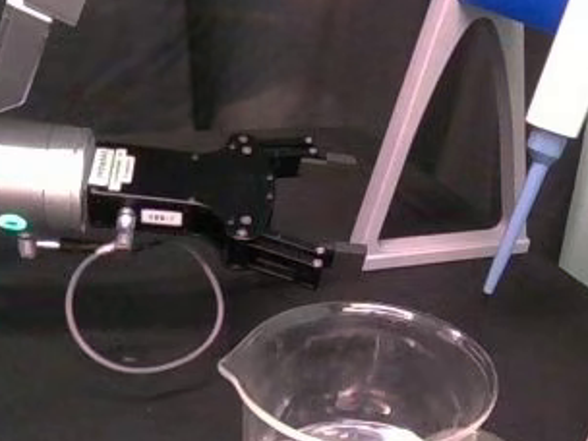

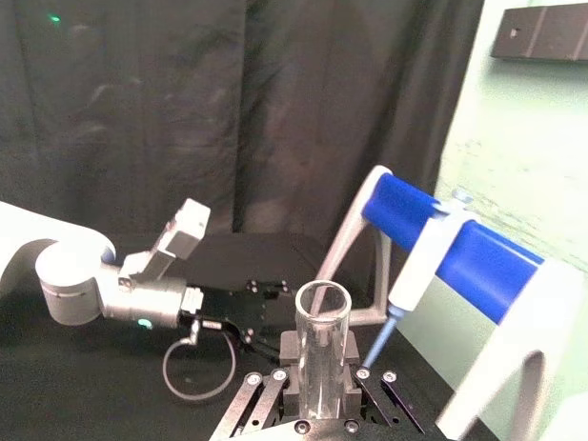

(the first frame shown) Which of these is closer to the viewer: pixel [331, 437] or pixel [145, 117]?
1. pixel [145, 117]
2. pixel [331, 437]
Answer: 2
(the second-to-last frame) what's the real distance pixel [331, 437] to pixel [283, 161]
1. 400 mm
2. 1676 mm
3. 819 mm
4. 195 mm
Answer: 4
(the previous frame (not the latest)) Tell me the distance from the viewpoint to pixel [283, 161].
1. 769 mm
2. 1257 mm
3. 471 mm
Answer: 3
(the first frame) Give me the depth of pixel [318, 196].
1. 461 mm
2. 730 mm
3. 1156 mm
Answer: 2
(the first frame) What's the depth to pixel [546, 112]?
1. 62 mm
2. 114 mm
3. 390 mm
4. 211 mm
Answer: 3
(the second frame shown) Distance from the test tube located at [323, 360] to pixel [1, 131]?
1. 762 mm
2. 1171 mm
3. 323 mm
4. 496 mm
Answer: 1
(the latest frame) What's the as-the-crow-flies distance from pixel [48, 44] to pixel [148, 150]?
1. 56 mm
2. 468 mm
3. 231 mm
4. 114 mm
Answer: 3
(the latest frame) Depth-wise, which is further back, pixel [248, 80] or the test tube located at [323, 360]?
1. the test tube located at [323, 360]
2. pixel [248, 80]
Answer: 2
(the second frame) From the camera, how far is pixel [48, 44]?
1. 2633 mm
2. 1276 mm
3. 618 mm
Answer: 3
